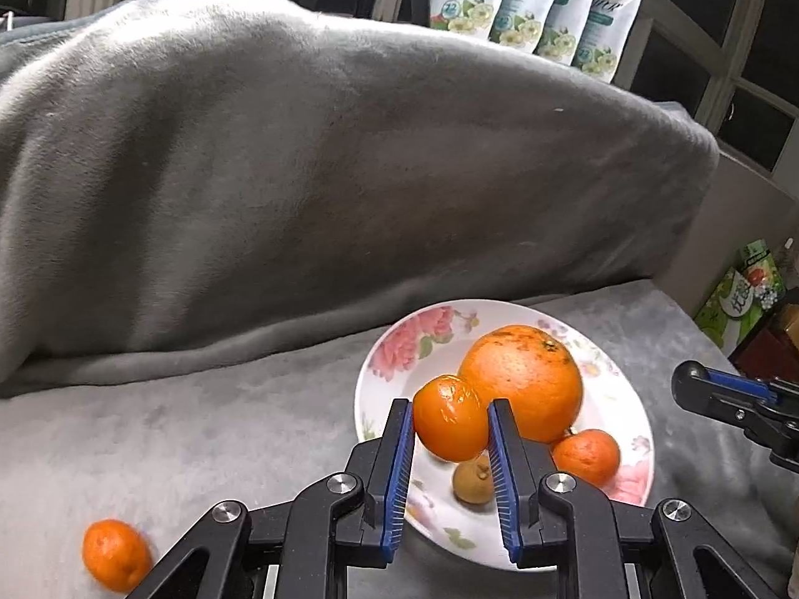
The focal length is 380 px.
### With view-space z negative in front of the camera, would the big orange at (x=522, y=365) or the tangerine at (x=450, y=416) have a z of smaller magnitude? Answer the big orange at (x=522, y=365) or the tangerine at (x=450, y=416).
the tangerine

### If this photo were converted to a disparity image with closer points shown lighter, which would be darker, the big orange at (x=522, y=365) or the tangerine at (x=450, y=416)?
the big orange

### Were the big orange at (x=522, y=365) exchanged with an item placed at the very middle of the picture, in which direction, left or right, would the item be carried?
right

